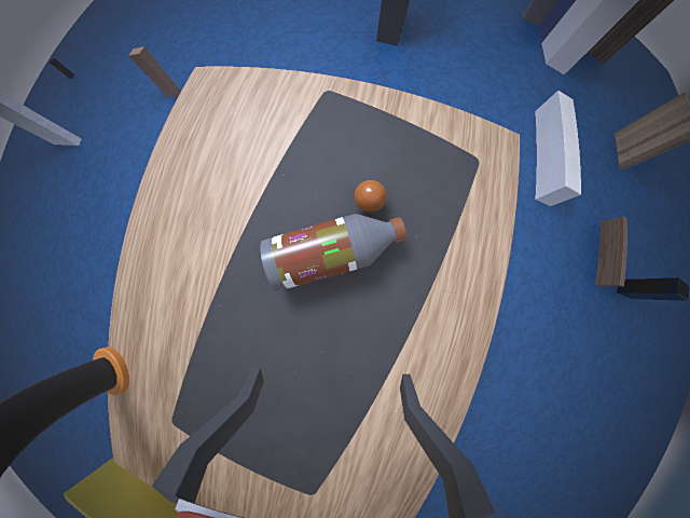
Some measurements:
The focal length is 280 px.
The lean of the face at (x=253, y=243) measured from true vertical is 90°.
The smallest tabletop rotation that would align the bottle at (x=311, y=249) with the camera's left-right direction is 16°.
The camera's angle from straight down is 4°.
